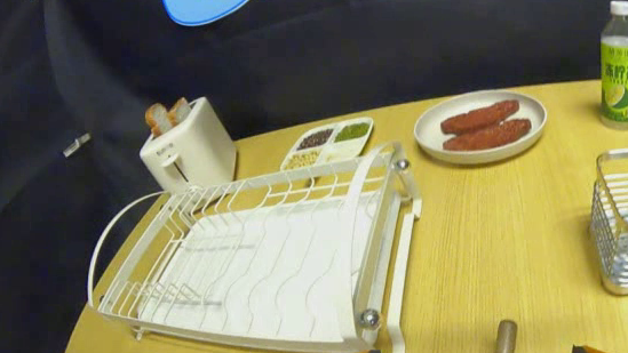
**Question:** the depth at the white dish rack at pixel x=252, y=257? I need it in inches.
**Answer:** 19.4 in.

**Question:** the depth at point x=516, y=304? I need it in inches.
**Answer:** 10.3 in.

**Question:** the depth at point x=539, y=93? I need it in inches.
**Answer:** 21.7 in.

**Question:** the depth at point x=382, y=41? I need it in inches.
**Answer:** 28.1 in.

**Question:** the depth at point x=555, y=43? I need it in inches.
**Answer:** 23.7 in.

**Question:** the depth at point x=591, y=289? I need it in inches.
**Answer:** 9.2 in.

